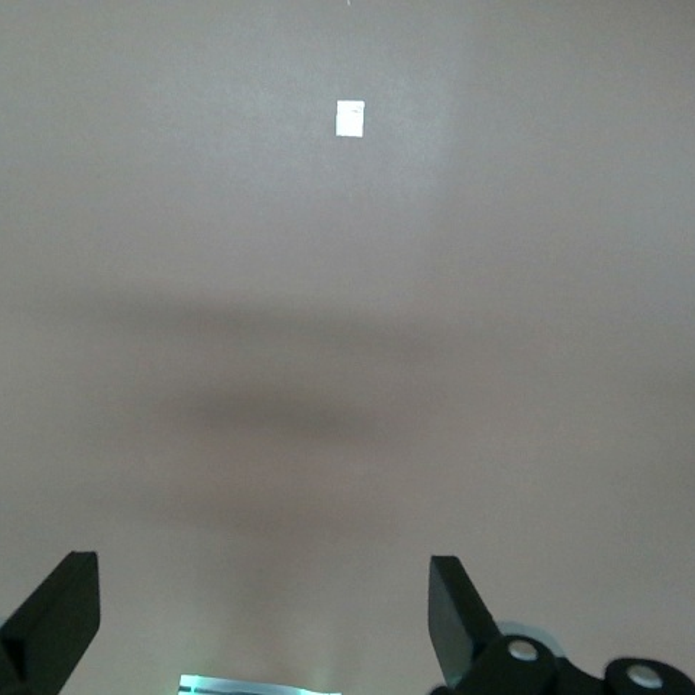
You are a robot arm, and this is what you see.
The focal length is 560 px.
the small white tag at (349, 112) along-axis offset from the fingertips = 355mm
Wrist image vertical direction from the gripper's centerline for the small white tag at (349, 112) = Up
the small white tag at (349, 112) sideways correction = Right: 53mm
